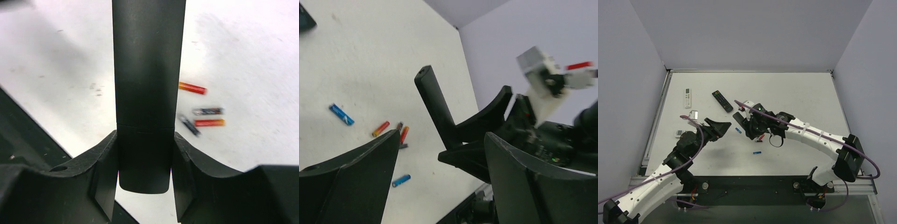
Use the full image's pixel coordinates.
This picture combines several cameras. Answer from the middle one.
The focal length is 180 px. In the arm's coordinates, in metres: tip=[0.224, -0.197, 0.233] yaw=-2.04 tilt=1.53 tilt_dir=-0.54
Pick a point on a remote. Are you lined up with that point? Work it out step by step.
Remote: pixel (436, 107)
Going straight down, the gripper lands at: (317, 174)
Error right in the picture ≈ 0.033 m
Error up in the picture ≈ 0.063 m
Picture right, in the arm's axes = (cos(yaw), sin(yaw)) = (cos(-2.04), sin(-2.04)) = (-0.452, -0.892)
Picture up, in the arm's axes = (-sin(yaw), cos(yaw)) = (0.892, -0.452)
Move = error right × picture right + error up × picture up = 0.033 × (-0.452, -0.892) + 0.063 × (0.892, -0.452) = (0.041, -0.058) m
Goal = tip + move = (0.224, -0.197) + (0.041, -0.058) = (0.265, -0.255) m
Distance to move = √(0.041² + (-0.058)²) = 0.071 m
Lined up (within 0.02 m)? 0.071 ≥ 0.02, so no
